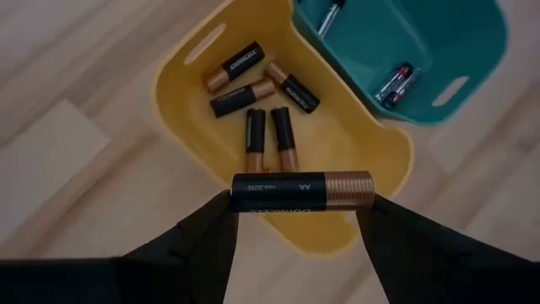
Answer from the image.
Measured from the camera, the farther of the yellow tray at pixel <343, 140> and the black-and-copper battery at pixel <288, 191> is the yellow tray.
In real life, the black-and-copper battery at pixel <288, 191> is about 0.05m long.
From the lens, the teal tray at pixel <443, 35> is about 0.22m away.
